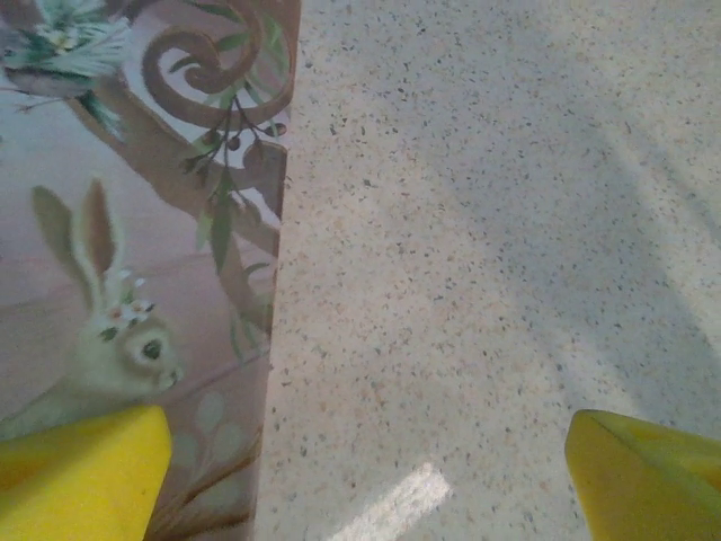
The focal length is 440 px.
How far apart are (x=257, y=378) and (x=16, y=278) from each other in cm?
5.9

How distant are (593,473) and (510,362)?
5.95 inches

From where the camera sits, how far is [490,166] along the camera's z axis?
248mm

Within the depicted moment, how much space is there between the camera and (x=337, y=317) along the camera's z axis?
0.21 metres

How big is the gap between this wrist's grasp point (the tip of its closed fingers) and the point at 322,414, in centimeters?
10.9

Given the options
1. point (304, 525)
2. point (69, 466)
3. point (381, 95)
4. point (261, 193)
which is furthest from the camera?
point (381, 95)

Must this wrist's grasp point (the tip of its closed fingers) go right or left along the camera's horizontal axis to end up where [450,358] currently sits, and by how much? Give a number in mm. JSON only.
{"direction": "right", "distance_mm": 44}

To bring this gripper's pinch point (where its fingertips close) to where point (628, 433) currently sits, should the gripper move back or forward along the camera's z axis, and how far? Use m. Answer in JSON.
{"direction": "back", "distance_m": 0.017}

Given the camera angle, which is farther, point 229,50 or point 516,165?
point 516,165

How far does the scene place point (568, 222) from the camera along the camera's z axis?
25.8 centimetres

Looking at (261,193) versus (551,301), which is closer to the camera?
(261,193)

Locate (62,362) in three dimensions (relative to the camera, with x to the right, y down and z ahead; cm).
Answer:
(-6.7, 2.1, 9.8)

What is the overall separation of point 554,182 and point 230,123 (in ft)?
0.68

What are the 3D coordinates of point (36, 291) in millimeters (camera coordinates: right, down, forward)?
(-74, 5, 99)

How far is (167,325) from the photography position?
106 mm

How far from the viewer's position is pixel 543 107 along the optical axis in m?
0.27

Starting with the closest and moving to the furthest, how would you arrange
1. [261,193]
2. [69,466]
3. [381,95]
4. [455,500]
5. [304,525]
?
[69,466] → [261,193] → [304,525] → [455,500] → [381,95]

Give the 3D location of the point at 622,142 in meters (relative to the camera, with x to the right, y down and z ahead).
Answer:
(0.171, -0.083, 0.284)

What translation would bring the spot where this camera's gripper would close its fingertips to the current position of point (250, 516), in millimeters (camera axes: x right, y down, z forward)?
(-28, 25, 11)

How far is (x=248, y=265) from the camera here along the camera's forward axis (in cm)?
11.4

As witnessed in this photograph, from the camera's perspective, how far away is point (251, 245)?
0.377ft

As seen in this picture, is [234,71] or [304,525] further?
[304,525]

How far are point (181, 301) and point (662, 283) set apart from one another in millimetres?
287

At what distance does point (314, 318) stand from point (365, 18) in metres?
0.17

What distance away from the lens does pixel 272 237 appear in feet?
0.38

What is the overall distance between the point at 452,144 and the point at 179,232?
174 mm

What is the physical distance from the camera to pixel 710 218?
29.7 centimetres
